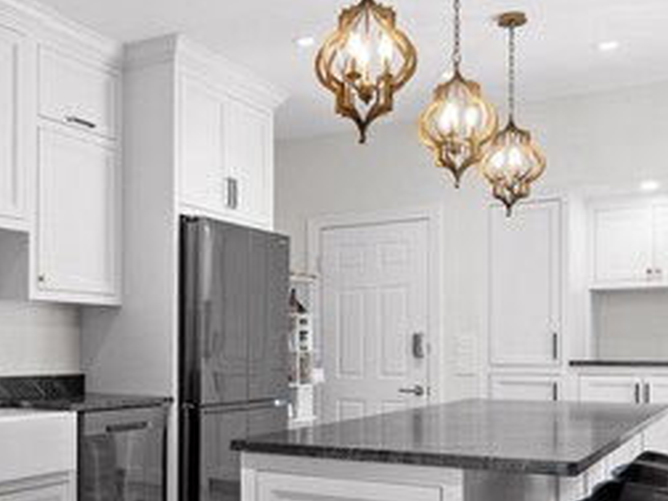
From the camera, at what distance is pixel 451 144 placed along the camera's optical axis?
11.2ft

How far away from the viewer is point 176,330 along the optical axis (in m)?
4.31

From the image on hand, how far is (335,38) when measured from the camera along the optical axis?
2.76m

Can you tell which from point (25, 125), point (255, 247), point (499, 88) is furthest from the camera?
point (499, 88)

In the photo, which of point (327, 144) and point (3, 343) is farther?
point (327, 144)

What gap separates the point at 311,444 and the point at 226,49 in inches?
115

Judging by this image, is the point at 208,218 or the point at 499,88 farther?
the point at 499,88

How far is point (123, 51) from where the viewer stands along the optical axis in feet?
15.1

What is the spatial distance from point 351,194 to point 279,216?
592mm

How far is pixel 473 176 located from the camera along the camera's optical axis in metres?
5.99

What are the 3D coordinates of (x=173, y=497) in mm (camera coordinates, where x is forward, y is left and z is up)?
(4257, 777, -1193)

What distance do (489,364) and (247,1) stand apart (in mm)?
2881

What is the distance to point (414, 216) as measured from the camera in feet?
20.3

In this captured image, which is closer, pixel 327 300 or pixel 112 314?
pixel 112 314

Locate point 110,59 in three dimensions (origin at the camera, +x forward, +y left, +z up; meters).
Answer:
(4.54, 1.12, 0.94)

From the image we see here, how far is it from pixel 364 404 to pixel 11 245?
3.06 meters

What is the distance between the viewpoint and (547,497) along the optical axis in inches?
114

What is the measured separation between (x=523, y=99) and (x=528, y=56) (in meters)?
0.84

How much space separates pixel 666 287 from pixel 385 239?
1.74 meters

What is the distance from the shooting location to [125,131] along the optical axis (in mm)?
4585

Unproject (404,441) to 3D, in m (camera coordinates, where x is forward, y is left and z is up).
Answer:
(2.34, -0.17, -0.49)

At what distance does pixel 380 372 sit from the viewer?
6234 mm

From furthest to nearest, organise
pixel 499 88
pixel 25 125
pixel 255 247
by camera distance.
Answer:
pixel 499 88 > pixel 255 247 > pixel 25 125
